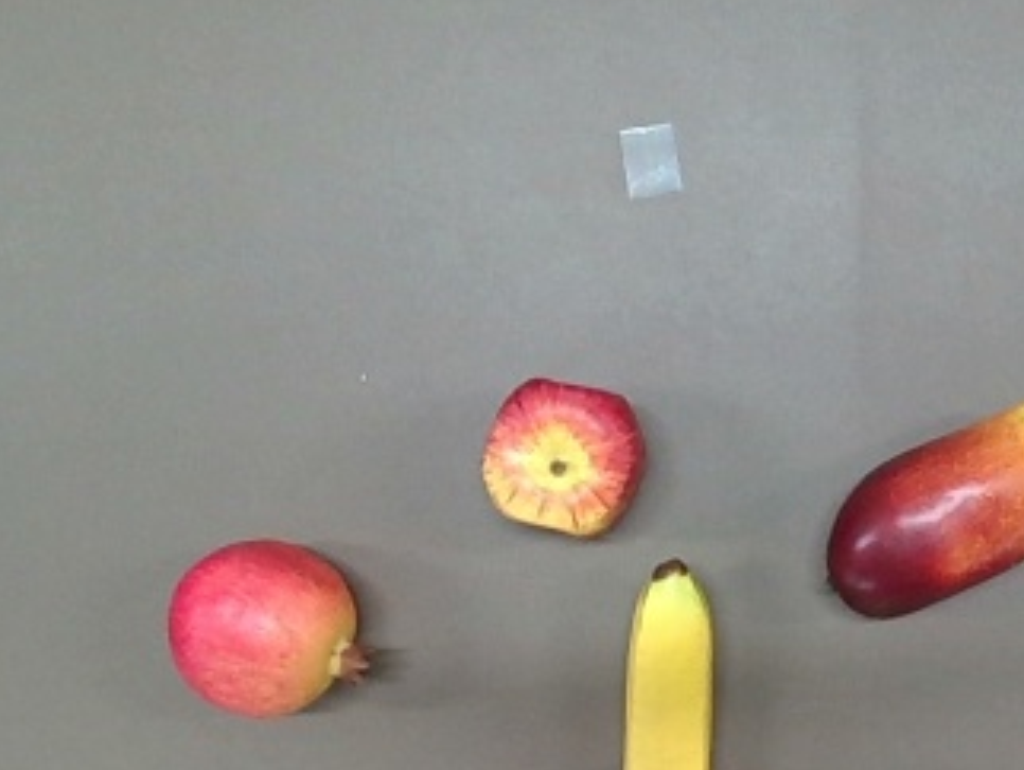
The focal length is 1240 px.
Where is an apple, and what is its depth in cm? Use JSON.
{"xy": [564, 459], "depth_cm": 50.6}
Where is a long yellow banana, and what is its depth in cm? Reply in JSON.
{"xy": [669, 688], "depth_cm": 54.1}
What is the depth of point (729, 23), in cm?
53.6
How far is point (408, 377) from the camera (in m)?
0.563
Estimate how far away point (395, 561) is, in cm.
57.6
